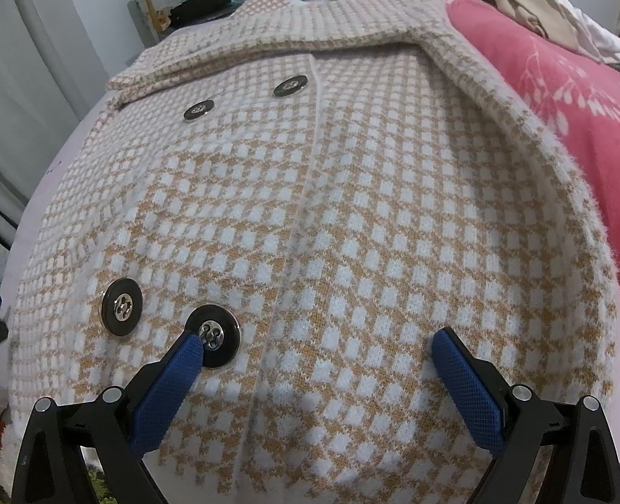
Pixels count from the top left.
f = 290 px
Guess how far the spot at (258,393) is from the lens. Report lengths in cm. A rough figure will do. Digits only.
10
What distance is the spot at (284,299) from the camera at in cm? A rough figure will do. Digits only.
12
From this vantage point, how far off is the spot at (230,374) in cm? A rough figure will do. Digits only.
11
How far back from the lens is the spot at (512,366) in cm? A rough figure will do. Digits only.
9
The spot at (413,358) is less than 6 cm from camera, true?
No
